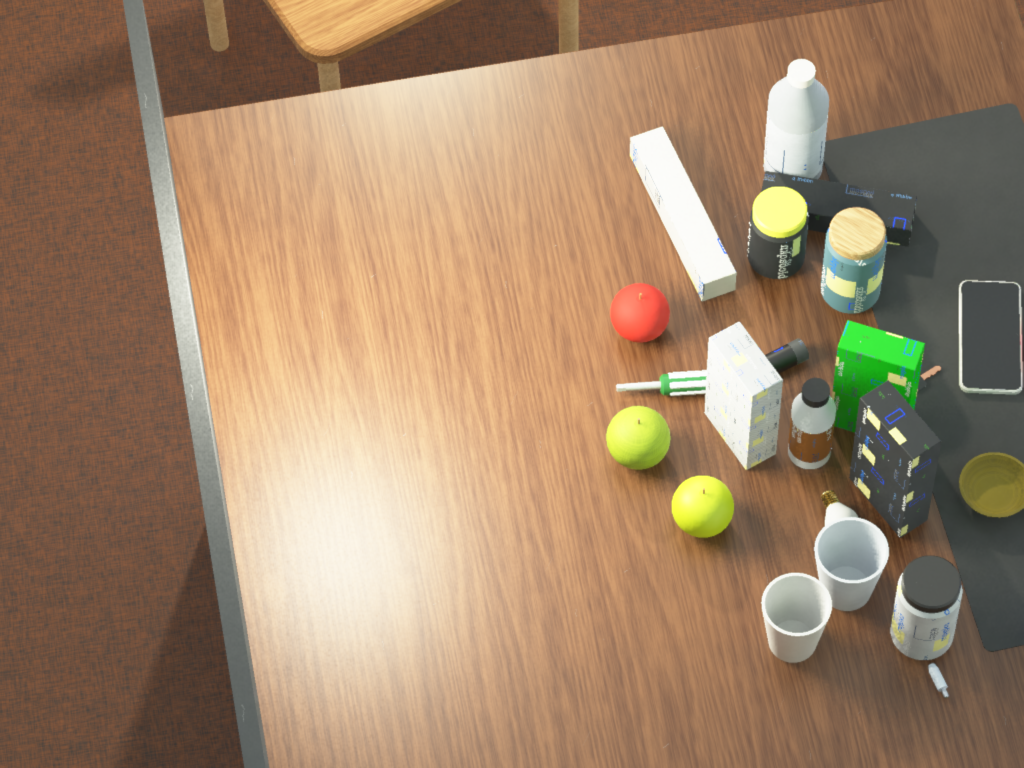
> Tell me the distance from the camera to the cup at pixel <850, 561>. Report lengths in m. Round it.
Roughly 3.9 m.
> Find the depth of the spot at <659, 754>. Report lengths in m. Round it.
Roughly 3.8 m.
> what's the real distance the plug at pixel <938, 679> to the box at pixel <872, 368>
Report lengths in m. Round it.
Roughly 0.3 m.
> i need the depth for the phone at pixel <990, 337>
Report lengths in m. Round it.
Roughly 4.0 m.
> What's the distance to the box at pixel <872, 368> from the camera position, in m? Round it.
Roughly 3.8 m.
